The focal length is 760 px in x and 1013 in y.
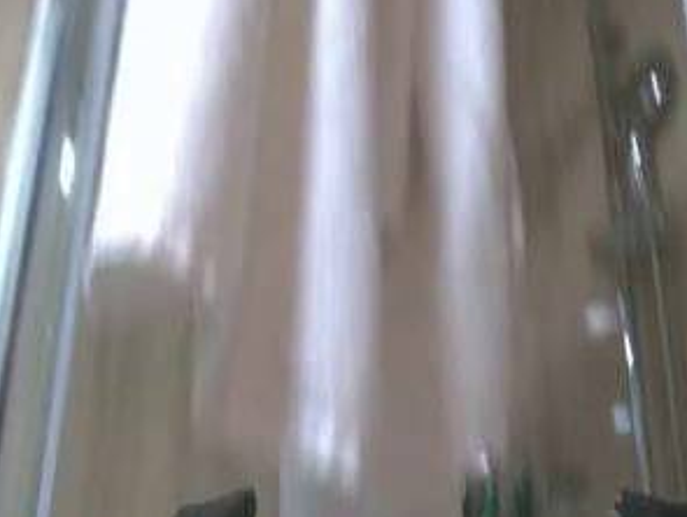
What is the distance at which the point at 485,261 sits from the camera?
0.40m

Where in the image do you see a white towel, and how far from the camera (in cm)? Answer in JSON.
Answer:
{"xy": [322, 87], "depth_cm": 36.4}

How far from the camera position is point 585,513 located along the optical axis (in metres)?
0.89

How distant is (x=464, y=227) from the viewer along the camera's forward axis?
0.40 meters

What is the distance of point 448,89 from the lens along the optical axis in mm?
416

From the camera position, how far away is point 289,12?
37.3 cm

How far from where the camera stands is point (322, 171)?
0.35m

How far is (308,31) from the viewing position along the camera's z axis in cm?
37.5

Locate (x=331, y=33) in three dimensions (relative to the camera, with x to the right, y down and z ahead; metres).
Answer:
(-0.005, -0.081, 0.369)

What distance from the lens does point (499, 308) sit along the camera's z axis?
40.7cm

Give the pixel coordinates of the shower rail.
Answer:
(643, 252)
